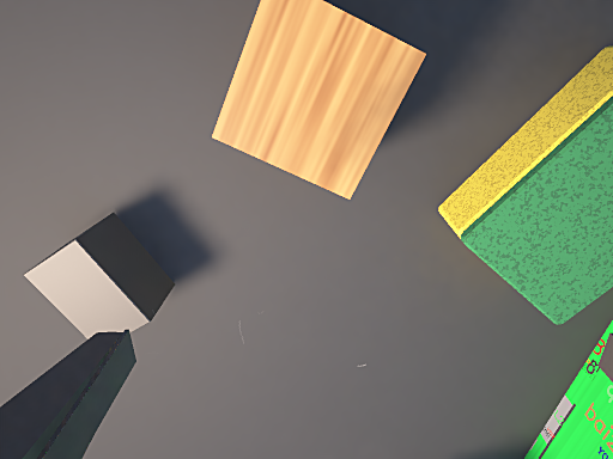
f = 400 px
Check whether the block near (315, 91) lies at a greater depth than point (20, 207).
No.
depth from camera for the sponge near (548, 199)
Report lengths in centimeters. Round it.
14
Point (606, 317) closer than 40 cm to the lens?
Yes.
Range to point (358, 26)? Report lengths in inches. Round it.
5
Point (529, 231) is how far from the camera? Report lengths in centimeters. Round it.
15
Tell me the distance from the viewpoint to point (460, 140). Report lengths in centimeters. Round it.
18
